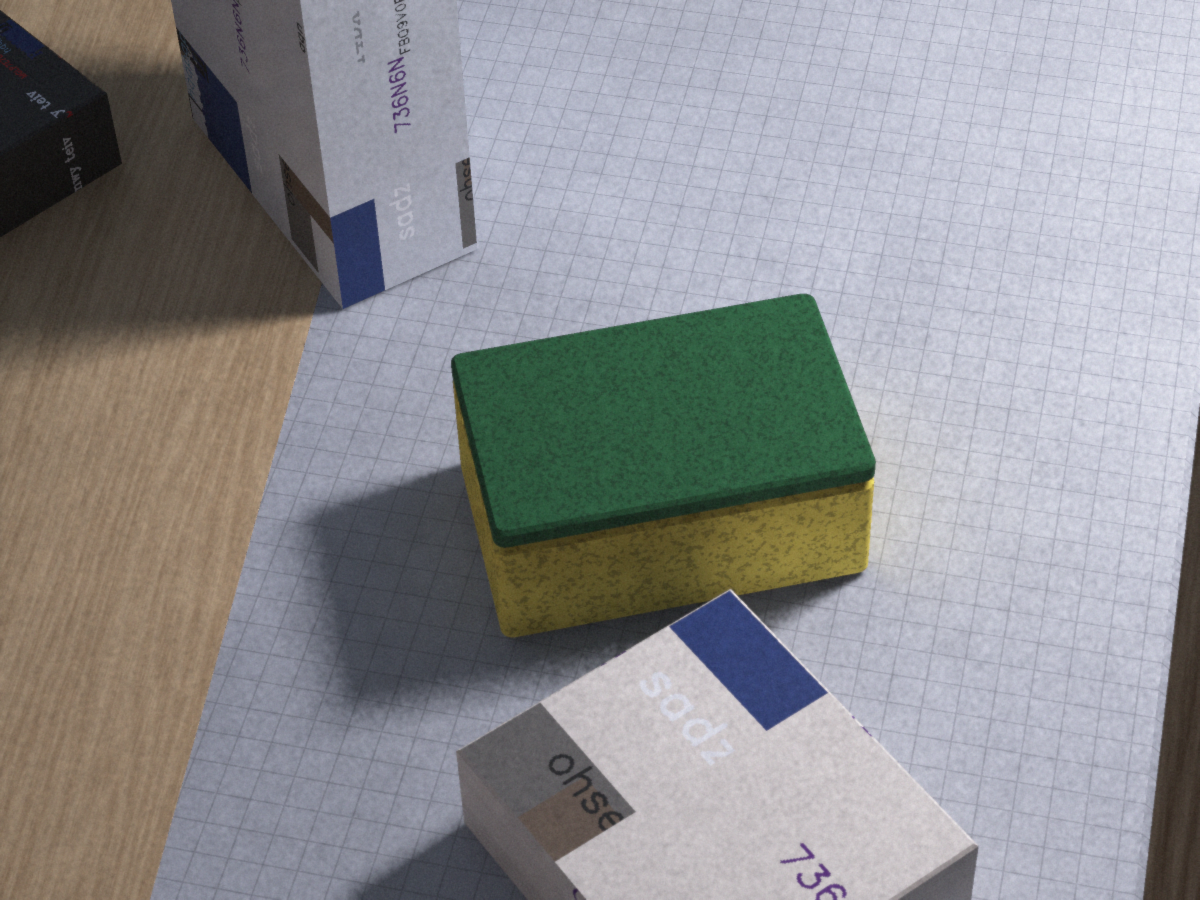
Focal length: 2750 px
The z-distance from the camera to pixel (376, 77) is 27 inches.
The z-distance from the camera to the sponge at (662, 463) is 25 inches.
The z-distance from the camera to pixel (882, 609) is 26 inches.
